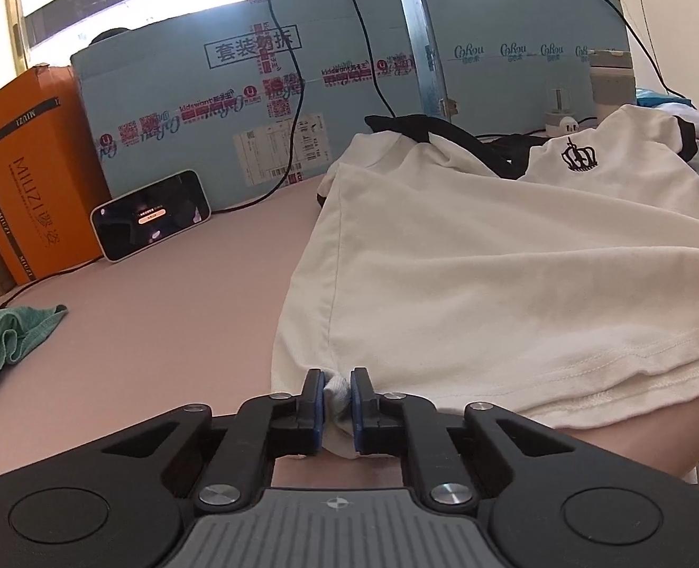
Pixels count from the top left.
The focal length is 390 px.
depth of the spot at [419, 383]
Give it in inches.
6.2 in.
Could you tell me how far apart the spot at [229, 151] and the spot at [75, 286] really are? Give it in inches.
Roughly 10.3 in in a straight line.
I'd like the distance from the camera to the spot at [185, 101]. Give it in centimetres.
About 43.5 cm from the camera.
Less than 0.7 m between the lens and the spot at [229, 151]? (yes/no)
yes
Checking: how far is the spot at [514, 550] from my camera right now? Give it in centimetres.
Estimated at 4.5 cm.
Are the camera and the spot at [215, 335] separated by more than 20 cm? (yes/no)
yes
